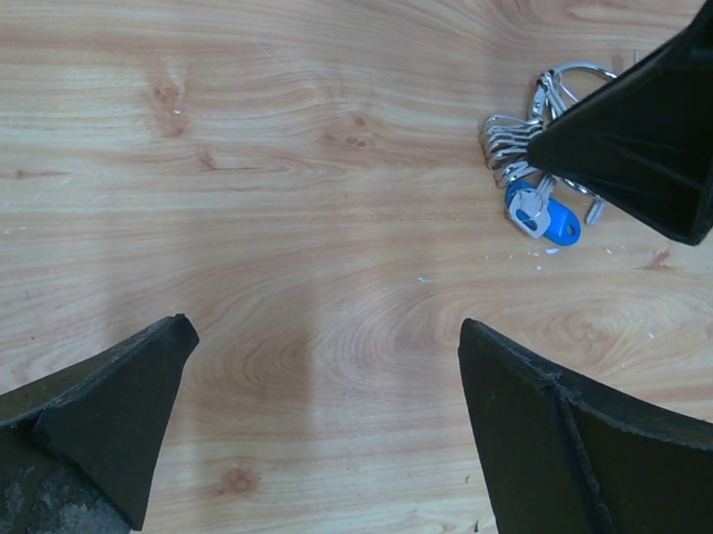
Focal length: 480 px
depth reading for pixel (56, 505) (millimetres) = 75
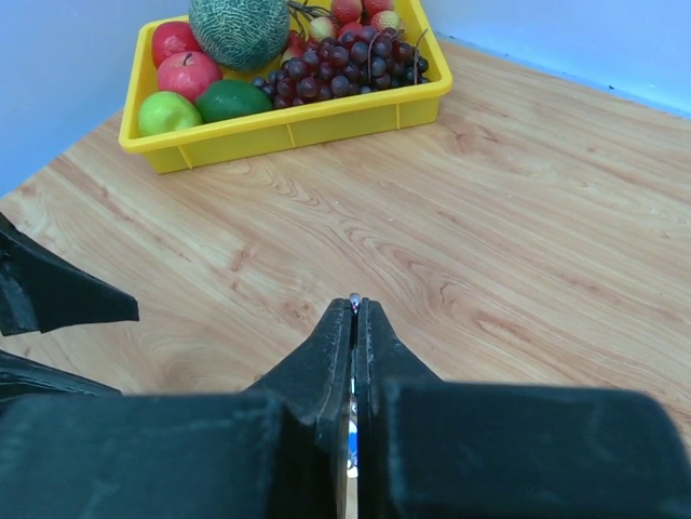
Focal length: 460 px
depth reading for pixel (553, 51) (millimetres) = 581
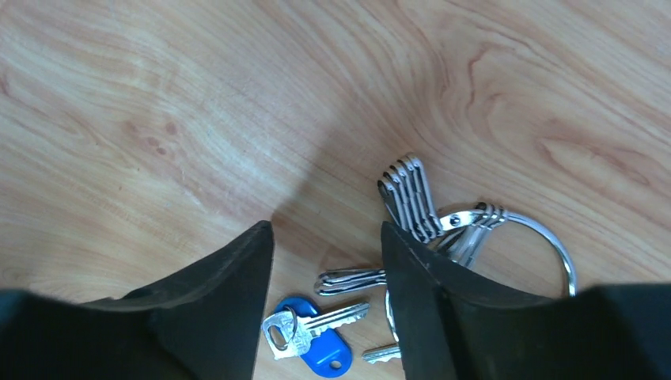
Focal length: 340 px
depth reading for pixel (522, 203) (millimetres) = 144
